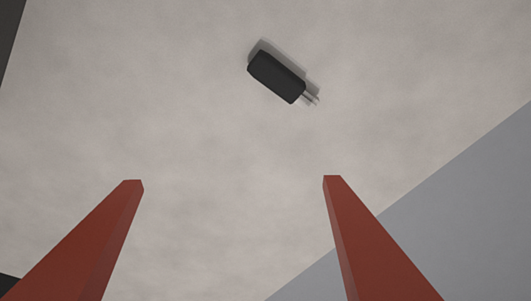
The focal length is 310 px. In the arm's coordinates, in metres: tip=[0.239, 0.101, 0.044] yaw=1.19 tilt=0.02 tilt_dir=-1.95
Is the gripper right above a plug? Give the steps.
Plug: at (282, 81)
Spot straight below the gripper: (250, 48)
Error right in the picture ≈ 0.021 m
Error up in the picture ≈ -0.017 m
Picture right, in the arm's axes = (cos(yaw), sin(yaw)) = (cos(1.19), sin(1.19)) = (0.372, 0.928)
Picture up, in the arm's axes = (-sin(yaw), cos(yaw)) = (-0.928, 0.372)
Move = error right * picture right + error up * picture up = 0.021 * (0.372, 0.928) + (-0.017) * (-0.928, 0.372) = (0.024, 0.013) m
Target = tip + move = (0.239, 0.101) + (0.024, 0.013) = (0.263, 0.114) m
Distance to move = sqrt(0.024^2 + 0.013^2) = 0.027 m
Lined up (within 0.02 m)? 0.027 >= 0.02, so no
